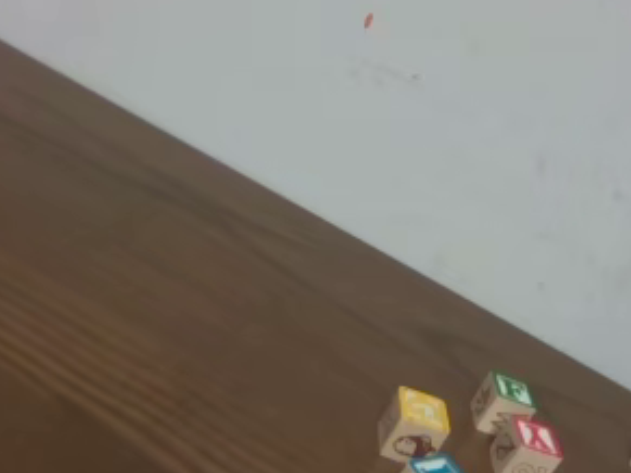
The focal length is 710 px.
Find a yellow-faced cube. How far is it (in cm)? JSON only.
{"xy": [413, 430], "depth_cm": 39.0}
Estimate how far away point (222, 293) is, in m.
0.461
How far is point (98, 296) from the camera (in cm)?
40.2
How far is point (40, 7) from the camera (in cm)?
62.0
